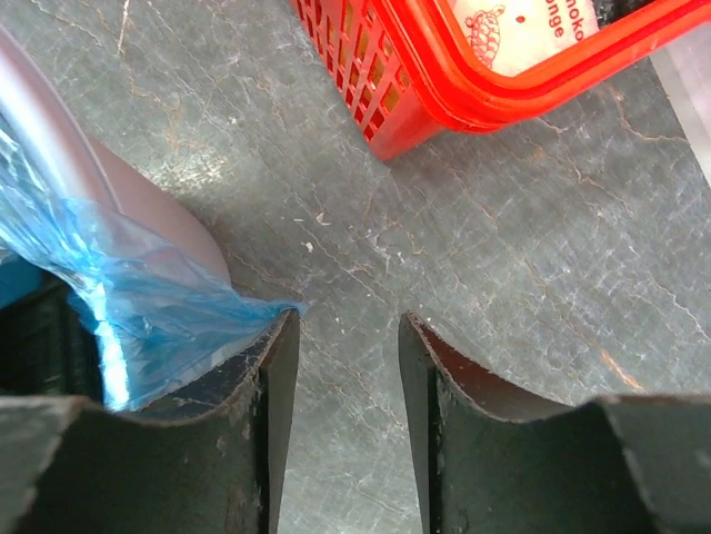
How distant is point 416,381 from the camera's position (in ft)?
0.354

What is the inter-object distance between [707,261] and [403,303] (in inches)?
11.39

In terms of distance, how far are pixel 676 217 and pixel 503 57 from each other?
264 mm

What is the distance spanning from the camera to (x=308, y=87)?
1.165ft

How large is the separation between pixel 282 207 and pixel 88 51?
19.2 centimetres

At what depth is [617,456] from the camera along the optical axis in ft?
0.106

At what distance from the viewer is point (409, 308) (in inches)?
14.48

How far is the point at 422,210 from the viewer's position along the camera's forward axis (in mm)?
368

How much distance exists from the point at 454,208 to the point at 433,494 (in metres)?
0.310

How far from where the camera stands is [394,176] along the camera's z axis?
364 mm

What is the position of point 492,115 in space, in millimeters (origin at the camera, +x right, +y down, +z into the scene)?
(40, -44, 126)

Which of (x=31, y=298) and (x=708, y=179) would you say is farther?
(x=708, y=179)

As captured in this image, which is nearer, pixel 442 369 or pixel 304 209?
pixel 442 369

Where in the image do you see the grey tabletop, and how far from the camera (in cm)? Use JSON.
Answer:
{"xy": [533, 279], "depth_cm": 38.0}

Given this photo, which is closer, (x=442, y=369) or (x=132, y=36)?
(x=442, y=369)

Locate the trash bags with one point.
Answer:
[144, 312]

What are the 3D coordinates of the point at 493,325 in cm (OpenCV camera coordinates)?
(12.1, 4.9, 37.7)

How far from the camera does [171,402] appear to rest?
0.076 meters

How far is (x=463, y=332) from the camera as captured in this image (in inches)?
14.71
